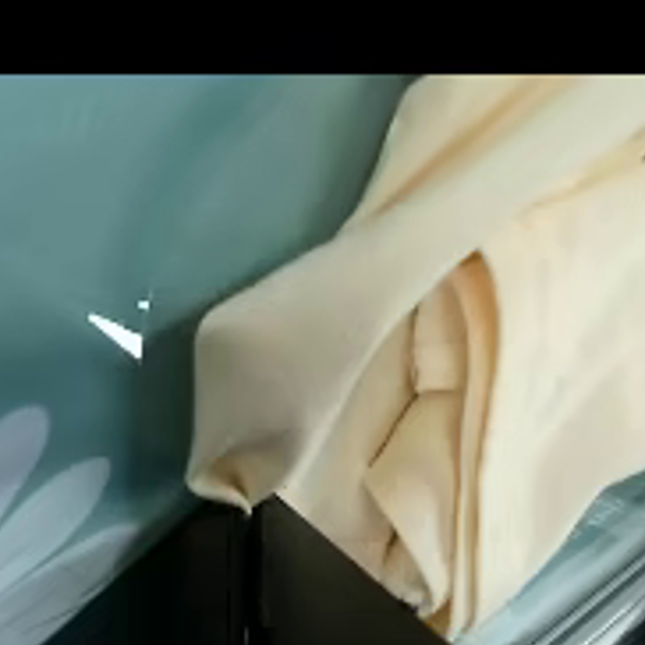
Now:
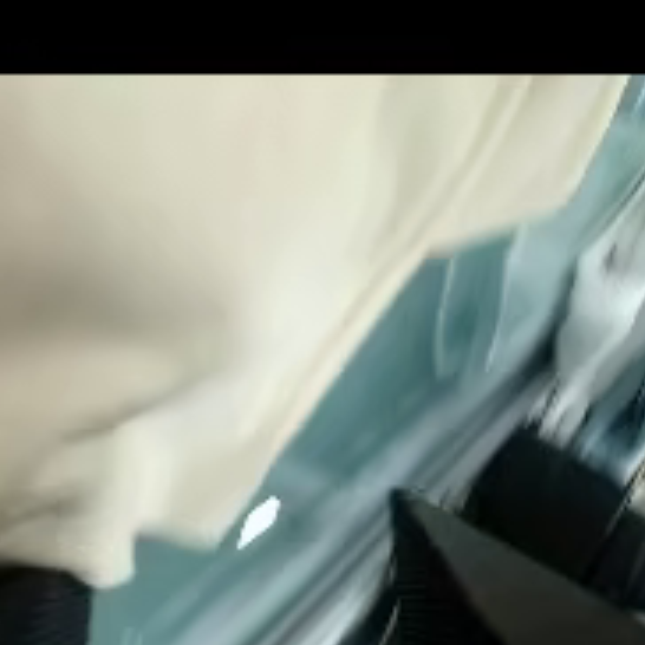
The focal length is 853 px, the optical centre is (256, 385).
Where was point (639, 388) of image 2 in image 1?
out of view
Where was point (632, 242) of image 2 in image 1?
out of view
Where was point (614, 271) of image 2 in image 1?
out of view
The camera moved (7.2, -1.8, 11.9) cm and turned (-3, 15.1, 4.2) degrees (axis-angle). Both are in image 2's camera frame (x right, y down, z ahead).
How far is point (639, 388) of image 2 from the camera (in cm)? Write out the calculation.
Same point in image 1: out of view, so can't triangulate
Depth by eye ≈ 53.3 cm
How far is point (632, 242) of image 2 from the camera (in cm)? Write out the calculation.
Same point in image 1: out of view, so can't triangulate
Depth by eye ≈ 49.6 cm
